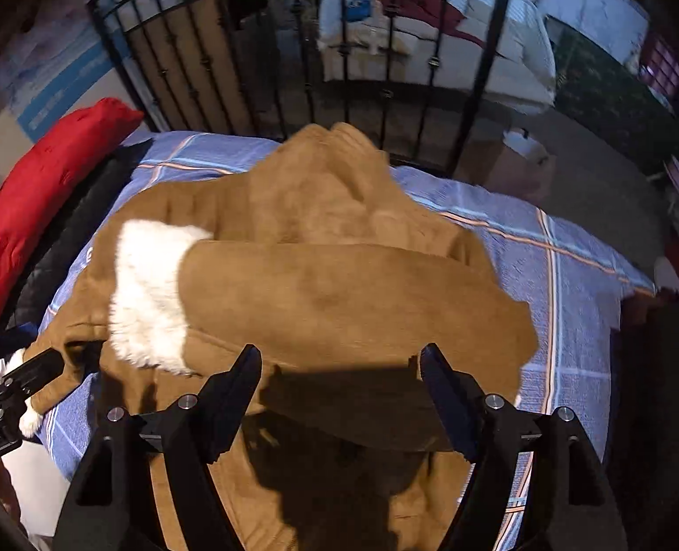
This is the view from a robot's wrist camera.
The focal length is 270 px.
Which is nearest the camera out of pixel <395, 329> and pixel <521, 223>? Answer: Pixel <395, 329>.
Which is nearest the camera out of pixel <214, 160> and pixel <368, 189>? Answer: Pixel <368, 189>.
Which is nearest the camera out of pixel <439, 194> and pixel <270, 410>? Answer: Pixel <270, 410>.
